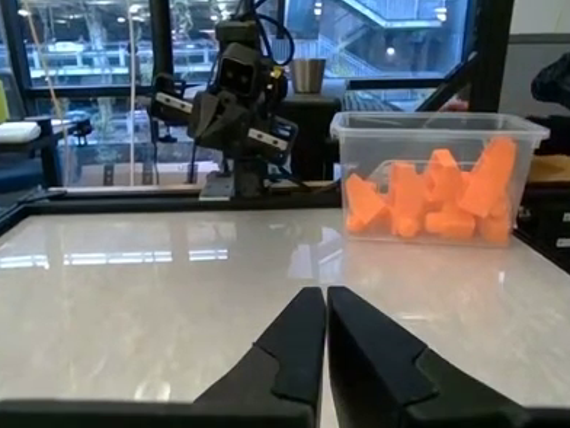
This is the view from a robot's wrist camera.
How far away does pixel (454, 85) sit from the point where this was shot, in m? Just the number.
0.78
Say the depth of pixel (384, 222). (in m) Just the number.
0.61
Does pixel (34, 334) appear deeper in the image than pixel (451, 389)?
Yes.
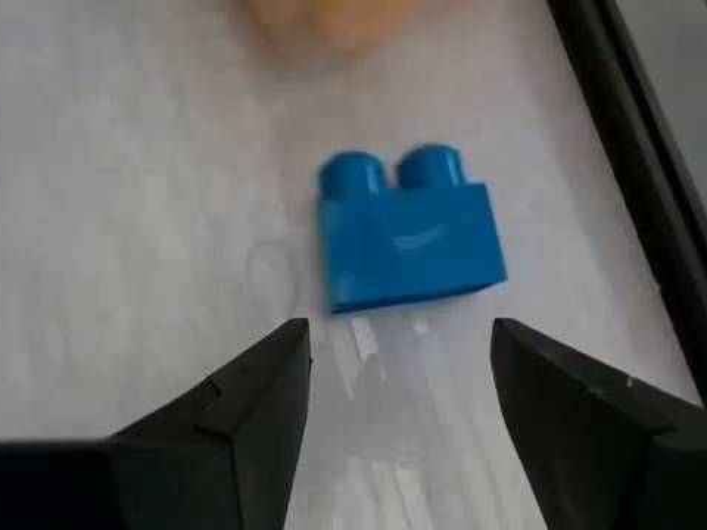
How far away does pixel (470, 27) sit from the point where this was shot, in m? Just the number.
0.24
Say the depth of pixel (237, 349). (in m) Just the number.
0.19
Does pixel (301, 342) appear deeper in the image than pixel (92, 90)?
No.
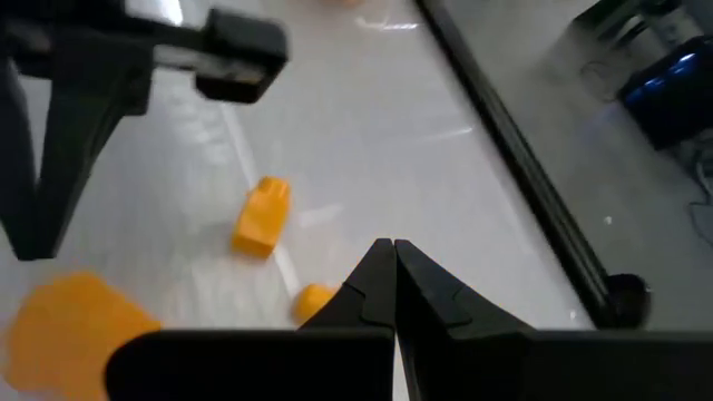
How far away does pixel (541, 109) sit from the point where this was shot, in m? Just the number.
2.01
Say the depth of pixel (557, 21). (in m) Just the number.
2.54
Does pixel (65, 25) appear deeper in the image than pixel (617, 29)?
No.
